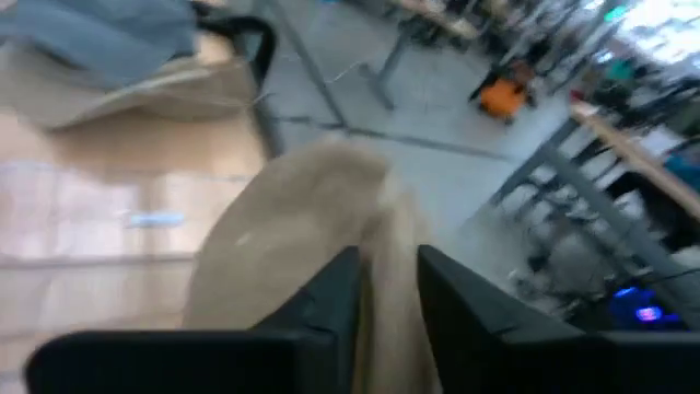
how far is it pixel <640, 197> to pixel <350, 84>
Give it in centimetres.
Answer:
approx. 228.6cm
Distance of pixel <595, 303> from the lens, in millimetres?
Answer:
approx. 1844mm
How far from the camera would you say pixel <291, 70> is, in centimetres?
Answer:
approx. 265.2cm
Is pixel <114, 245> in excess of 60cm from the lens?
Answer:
no
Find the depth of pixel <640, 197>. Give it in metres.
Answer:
approx. 2.434m
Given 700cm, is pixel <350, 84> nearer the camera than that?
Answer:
yes
